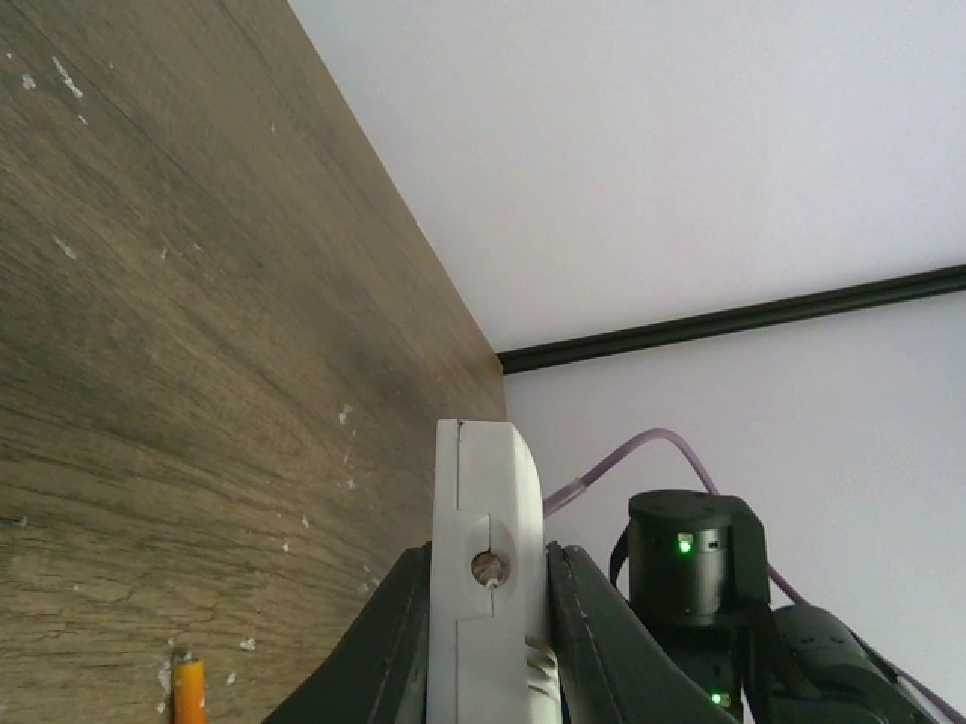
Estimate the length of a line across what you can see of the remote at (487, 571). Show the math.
True size: about 1.7 cm
Opposite edges: (430, 571), (547, 571)
Size in the image = 547 - 430 = 117 px
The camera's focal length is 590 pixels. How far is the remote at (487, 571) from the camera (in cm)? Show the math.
Distance = focal length * true size / size in the image = 590 * 1.7 / 117 = 8.6 cm
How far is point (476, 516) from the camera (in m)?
0.085
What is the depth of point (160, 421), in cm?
24.0
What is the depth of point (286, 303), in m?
0.353
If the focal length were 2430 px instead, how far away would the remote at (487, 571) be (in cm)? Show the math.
Distance = focal length * true size / size in the image = 2430 * 1.7 / 117 = 35.3 cm
